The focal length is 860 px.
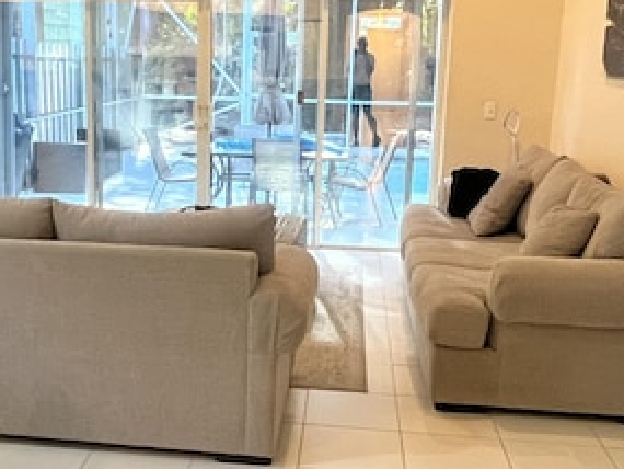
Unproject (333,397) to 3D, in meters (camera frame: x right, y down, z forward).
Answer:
(0.09, 0.72, 3.80)

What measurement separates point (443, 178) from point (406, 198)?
700 millimetres

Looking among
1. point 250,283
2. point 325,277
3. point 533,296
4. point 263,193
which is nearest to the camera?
point 250,283

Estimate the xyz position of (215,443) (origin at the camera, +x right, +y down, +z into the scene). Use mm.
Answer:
(-353, 760, 3097)

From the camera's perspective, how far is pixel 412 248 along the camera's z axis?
15.5 ft

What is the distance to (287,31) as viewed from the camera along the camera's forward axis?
6463 mm

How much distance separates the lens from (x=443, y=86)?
6470 mm

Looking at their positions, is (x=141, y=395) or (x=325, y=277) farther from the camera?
(x=325, y=277)

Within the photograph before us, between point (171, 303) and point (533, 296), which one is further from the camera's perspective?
point (533, 296)

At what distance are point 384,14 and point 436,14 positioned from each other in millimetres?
379

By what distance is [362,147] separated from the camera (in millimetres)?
6697

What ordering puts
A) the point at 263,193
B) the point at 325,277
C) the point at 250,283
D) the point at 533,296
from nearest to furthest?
1. the point at 250,283
2. the point at 533,296
3. the point at 325,277
4. the point at 263,193

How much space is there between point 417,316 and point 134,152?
356 cm

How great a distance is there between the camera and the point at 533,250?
3955 mm

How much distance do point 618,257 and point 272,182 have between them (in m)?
3.53

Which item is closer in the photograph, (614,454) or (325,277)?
(614,454)

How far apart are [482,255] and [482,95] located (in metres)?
2.19

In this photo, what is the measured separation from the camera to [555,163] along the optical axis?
5058 millimetres

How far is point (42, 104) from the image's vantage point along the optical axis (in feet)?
22.4

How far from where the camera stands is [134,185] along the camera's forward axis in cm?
700

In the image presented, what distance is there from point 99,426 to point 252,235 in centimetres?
91

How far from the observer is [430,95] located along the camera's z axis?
659 cm

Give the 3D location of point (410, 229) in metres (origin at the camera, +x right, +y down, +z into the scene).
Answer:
(0.58, -0.03, 5.23)
